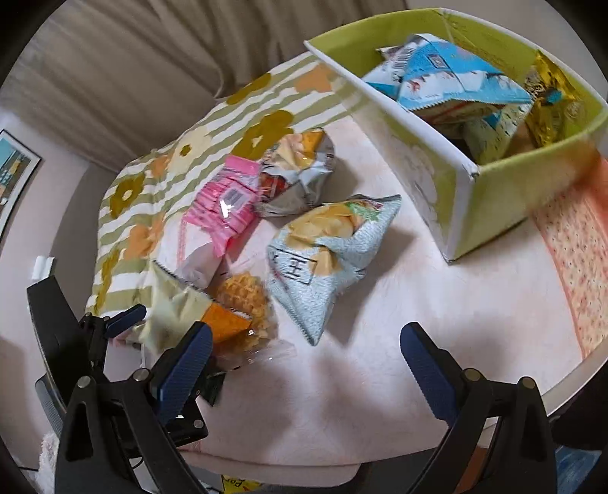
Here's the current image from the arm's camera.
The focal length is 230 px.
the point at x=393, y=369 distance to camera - 0.171 m
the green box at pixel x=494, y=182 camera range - 0.081 m
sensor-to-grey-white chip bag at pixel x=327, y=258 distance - 0.166 m
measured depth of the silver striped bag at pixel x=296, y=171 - 0.203 m
